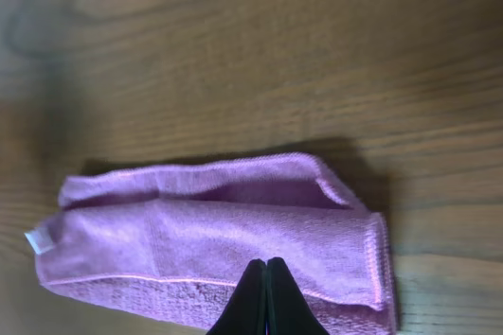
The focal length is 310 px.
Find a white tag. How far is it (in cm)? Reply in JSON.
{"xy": [39, 237], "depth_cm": 27.3}
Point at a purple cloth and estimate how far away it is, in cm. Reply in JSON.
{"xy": [161, 228], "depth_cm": 22.7}
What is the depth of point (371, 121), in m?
0.173
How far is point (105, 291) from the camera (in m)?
0.265
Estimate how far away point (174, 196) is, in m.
0.234
